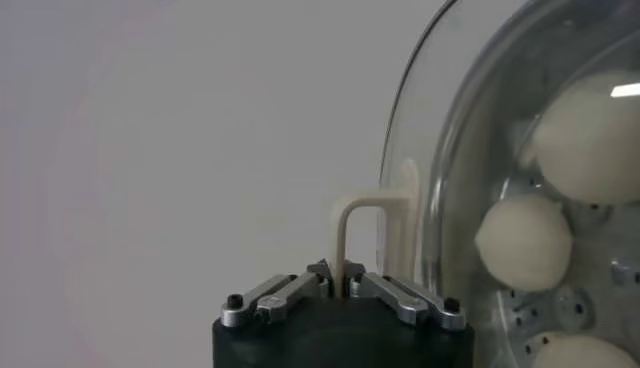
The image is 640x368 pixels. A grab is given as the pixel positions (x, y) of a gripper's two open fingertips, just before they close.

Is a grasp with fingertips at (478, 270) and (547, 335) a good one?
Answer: No

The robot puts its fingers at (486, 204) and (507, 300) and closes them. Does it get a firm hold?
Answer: No

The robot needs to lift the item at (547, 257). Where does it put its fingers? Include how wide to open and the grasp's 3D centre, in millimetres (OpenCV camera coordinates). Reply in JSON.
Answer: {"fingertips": [[519, 297], [527, 188]], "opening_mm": 89, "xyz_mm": [165, 44, 265]}

